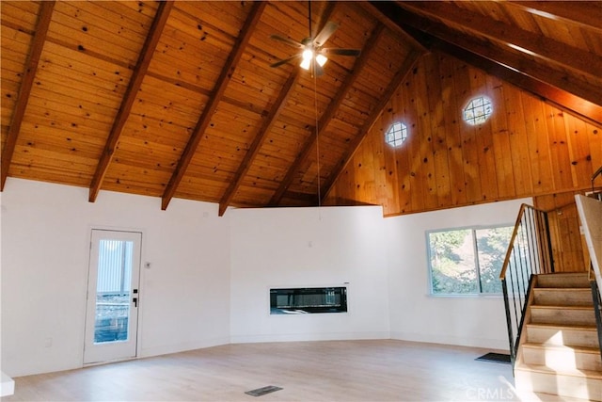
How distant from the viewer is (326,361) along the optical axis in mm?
5961

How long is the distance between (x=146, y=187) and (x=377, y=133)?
4630mm

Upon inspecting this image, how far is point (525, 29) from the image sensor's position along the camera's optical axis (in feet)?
15.5

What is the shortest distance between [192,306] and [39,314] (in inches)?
97.1

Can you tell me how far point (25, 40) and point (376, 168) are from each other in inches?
240

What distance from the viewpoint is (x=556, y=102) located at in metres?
6.18

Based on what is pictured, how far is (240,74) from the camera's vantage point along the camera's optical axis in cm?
645

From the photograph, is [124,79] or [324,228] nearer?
[124,79]

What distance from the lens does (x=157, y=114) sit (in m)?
6.21

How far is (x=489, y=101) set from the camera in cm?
700

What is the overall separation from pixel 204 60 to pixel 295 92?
1.76m

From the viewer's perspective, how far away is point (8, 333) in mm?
5391

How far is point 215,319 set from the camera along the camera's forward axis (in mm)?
7785

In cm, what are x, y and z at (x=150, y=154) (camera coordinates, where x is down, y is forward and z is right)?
(-75, 665, -245)

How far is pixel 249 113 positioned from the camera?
7023 mm

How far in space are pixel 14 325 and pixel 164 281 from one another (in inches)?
87.7

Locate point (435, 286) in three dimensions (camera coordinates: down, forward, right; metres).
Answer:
(1.56, 7.46, 2.45)

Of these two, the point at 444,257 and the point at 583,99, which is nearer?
the point at 583,99

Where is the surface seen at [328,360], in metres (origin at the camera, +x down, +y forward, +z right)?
(2.36, 6.09, 0.41)

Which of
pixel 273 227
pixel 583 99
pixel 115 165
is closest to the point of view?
pixel 583 99

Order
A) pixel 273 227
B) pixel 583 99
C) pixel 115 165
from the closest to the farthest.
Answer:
1. pixel 583 99
2. pixel 115 165
3. pixel 273 227

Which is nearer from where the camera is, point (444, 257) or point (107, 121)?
point (107, 121)

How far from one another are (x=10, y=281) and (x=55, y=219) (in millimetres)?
1001
